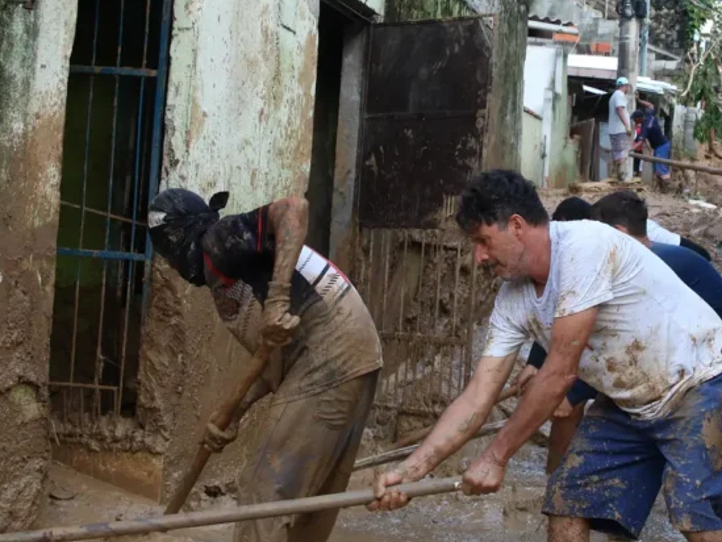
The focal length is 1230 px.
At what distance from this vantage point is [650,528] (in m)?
5.77

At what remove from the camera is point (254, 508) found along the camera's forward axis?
12.7 ft

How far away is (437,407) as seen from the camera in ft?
24.0

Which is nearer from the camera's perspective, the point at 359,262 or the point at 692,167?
the point at 359,262

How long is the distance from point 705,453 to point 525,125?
15.9 m

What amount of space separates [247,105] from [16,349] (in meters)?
1.92

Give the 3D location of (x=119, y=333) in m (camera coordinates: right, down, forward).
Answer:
(-1.35, 0.35, 6.99)

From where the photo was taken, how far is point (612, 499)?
12.8ft

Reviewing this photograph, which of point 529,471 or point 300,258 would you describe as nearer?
point 300,258

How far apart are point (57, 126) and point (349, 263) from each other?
3.19 meters

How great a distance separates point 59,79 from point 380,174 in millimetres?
3176

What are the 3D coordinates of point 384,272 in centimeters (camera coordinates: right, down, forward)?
(15, 1, 800)

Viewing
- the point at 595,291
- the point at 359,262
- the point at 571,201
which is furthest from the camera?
the point at 359,262

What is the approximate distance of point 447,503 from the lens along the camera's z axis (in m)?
6.31

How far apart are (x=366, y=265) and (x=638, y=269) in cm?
449

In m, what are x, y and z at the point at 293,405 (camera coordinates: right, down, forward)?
(-0.25, 0.50, 4.60)

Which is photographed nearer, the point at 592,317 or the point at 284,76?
the point at 592,317

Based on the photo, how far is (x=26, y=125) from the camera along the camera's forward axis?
200 inches

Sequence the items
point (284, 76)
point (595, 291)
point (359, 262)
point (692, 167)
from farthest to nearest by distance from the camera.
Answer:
point (692, 167) > point (359, 262) > point (284, 76) > point (595, 291)

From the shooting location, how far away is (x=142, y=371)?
5954 millimetres

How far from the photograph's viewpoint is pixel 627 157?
60.4 feet

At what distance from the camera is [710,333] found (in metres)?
3.83

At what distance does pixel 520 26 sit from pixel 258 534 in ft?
24.7
